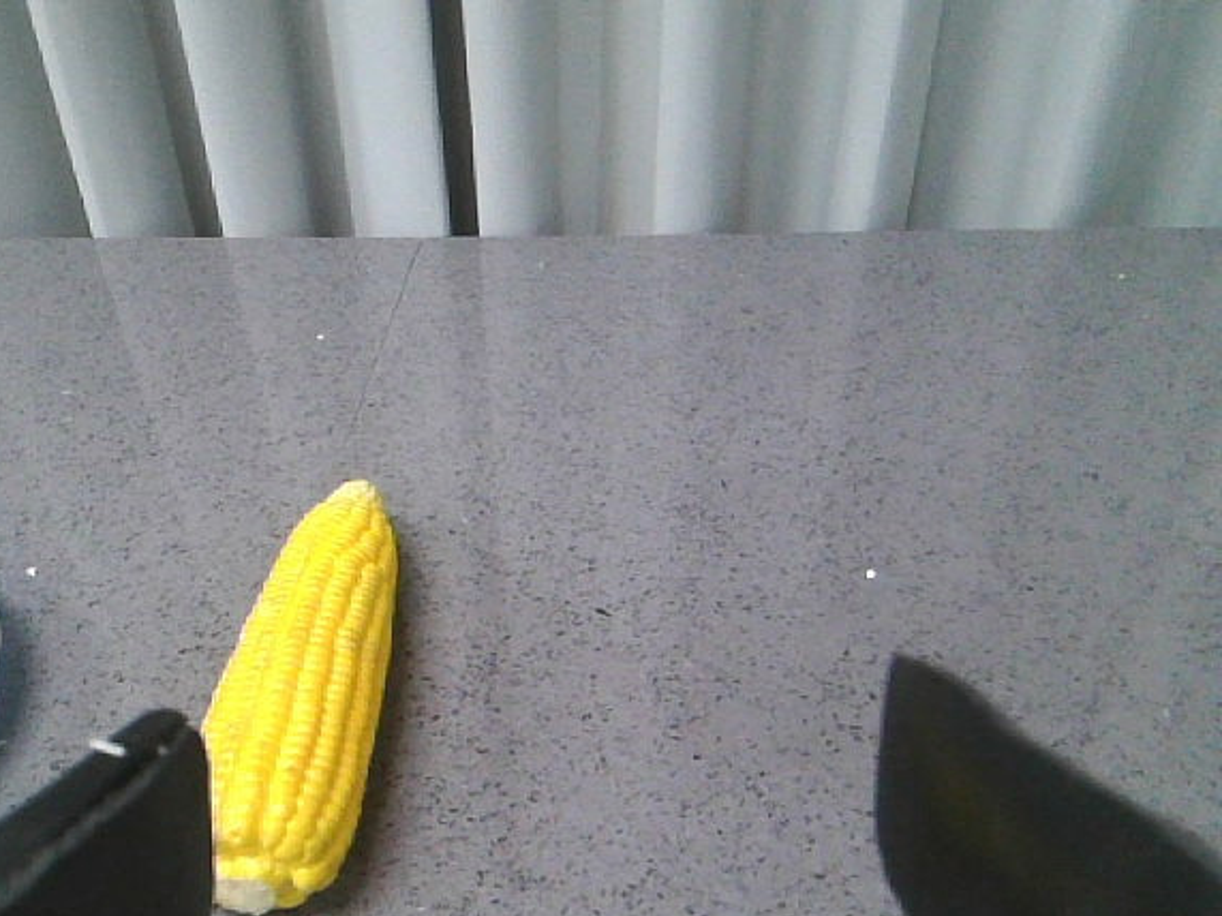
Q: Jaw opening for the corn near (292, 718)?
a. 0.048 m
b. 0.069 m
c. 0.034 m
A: a.
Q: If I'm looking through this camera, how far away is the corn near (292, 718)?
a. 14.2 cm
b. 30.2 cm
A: b.
